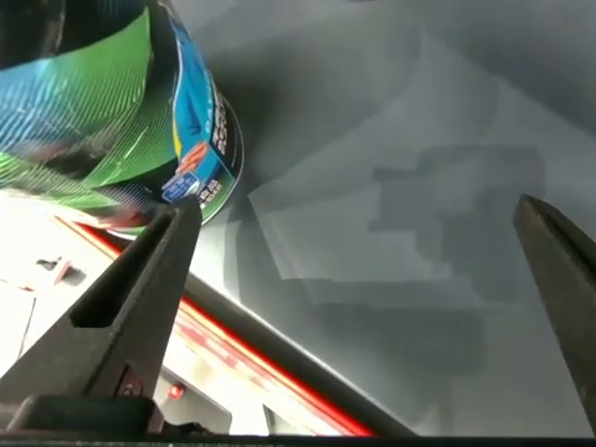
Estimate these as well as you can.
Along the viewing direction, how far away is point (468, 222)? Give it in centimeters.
15.6 centimeters.
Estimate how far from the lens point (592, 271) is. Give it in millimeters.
91 millimeters.
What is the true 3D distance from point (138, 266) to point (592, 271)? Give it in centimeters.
10.5 centimeters.
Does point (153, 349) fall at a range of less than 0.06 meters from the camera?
No.
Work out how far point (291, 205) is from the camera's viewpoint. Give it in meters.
0.159 meters.
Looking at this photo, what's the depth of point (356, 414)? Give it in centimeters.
14.6 centimeters.
